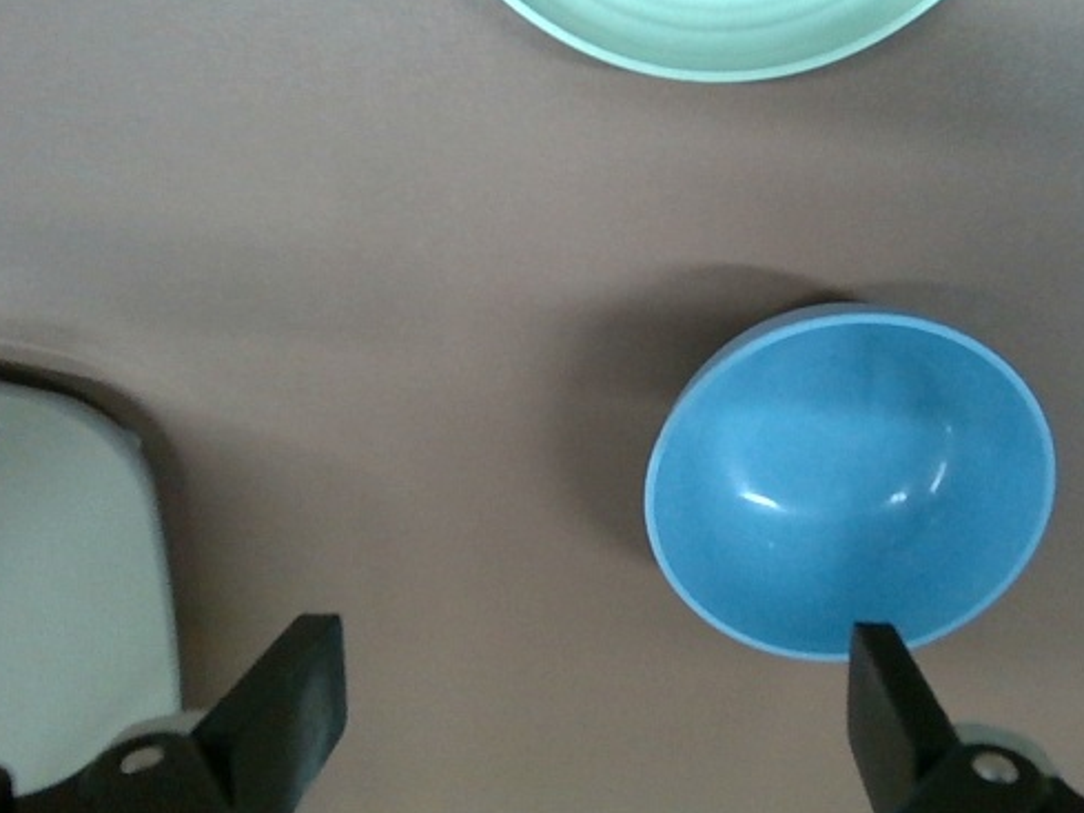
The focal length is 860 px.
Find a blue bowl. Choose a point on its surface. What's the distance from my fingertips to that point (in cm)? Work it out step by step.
Where the fingertips would meet: pixel (598, 668), depth: about 16.4 cm
Blue bowl: pixel (850, 472), depth: about 33.2 cm
Forward = object depth - fingertip depth = 33.2 - 16.4 = 16.8 cm
Right of the fingertips: about 8.7 cm
Down from the fingertips: about -1.2 cm
Total distance = sqrt(forward^2 + right^2 + down^2) = sqrt(16.8^2 + 8.7^2 + (-1.2)^2) = 19.0 cm
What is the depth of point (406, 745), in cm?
40.1
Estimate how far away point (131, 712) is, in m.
0.330
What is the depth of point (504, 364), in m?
0.327
